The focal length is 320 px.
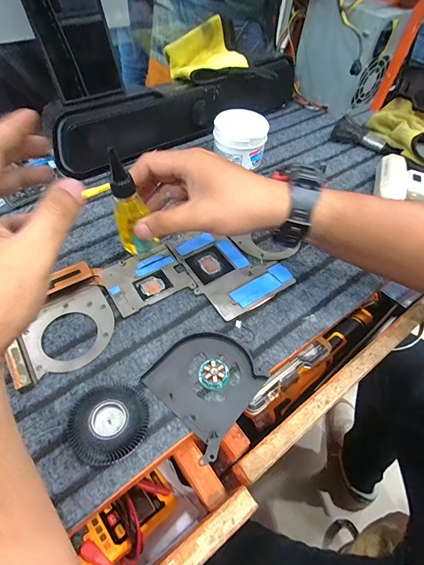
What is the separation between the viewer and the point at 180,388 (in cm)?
27.3

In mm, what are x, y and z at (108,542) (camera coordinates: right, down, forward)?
(-92, 232, 282)

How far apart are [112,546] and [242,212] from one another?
0.31 meters

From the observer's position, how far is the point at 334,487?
35.14 inches

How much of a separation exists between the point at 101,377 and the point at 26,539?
0.13 m

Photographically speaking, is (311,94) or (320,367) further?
(311,94)

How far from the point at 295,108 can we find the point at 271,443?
0.58 m

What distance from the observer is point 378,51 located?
0.50m

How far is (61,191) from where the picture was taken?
193 millimetres

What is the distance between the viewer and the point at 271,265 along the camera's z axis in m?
0.36

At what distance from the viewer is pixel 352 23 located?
0.48 meters

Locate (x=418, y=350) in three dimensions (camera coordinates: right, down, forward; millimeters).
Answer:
(381, 126, 581)

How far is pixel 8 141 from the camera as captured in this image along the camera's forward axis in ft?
0.62

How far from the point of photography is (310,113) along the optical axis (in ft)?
1.93

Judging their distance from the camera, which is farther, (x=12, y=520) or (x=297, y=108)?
(x=297, y=108)

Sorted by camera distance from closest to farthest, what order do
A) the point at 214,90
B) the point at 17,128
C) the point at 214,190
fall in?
the point at 17,128 → the point at 214,190 → the point at 214,90

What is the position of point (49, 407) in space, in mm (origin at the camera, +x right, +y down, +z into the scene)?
(-133, 102, 257)

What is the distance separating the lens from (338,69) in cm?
54.1

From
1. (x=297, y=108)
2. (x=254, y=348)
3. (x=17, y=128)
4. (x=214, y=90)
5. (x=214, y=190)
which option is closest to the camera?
(x=17, y=128)

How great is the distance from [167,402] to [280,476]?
0.82 meters

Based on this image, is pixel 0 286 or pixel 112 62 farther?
pixel 112 62

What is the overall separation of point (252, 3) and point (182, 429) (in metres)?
1.04

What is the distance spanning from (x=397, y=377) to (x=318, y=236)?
0.41m
